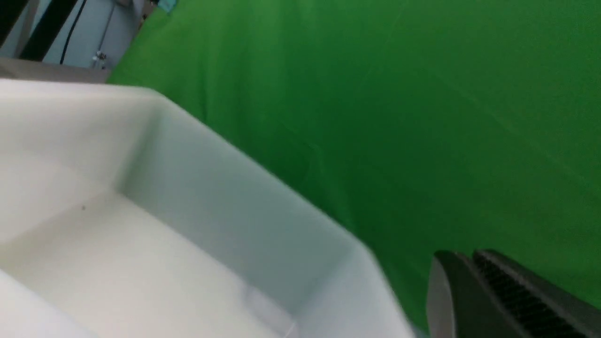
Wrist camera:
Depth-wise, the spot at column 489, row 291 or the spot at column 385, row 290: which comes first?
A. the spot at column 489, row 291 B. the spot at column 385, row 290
A
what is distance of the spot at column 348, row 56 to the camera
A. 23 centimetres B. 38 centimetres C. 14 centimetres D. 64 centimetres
D
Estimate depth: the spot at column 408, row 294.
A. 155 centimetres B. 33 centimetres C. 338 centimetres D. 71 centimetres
D
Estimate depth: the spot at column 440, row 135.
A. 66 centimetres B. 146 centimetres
A
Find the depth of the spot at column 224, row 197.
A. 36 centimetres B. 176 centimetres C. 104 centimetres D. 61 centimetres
D
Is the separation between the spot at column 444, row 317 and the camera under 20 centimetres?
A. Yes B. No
A
